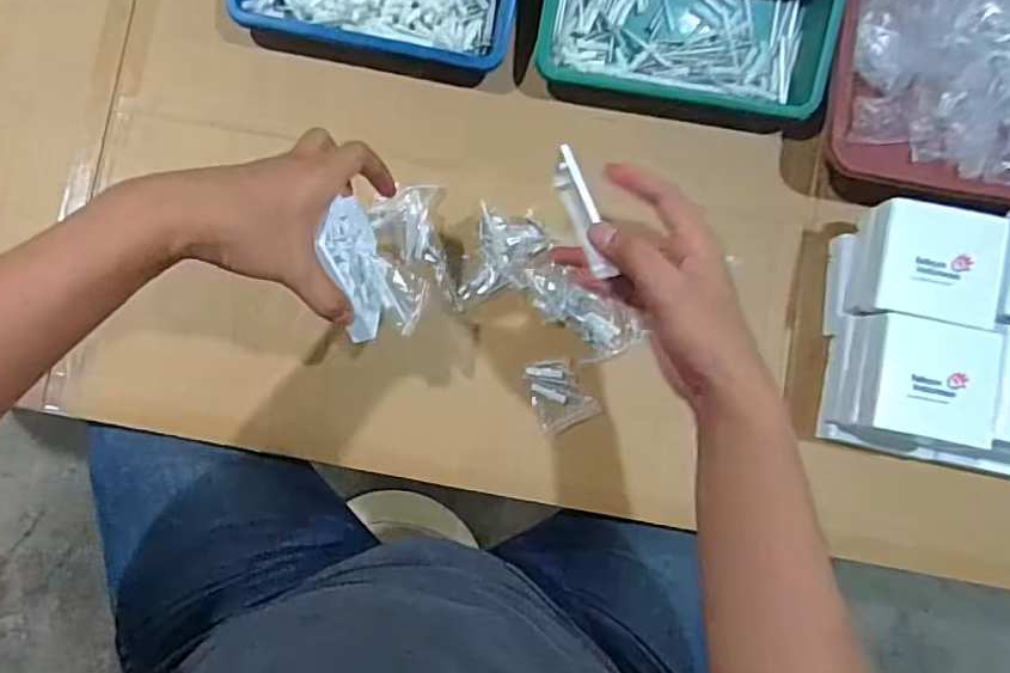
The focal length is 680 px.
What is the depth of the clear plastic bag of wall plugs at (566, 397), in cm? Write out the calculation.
Opposite edges: (541, 360), (571, 428)
True size ≈ 6.2 cm
Apparent size = sqrt((571 - 541)^2 + (428 - 360)^2) = 74 px
Depth = focal length * true size / apparent size = 680 * 6.2 / 74 = 57.0 cm
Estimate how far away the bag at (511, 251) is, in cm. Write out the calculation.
Opposite edges: (491, 209), (463, 311)
True size ≈ 8.8 cm
Apparent size = sqrt((491 - 463)^2 + (311 - 209)^2) = 106 px
Depth = focal length * true size / apparent size = 680 * 8.8 / 106 = 56.5 cm
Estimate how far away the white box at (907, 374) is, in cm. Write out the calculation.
Opposite edges: (845, 363), (999, 388)
True size ≈ 11.7 cm
Apparent size = sqrt((999 - 845)^2 + (388 - 363)^2) = 156 px
Depth = focal length * true size / apparent size = 680 * 11.7 / 156 = 51.0 cm
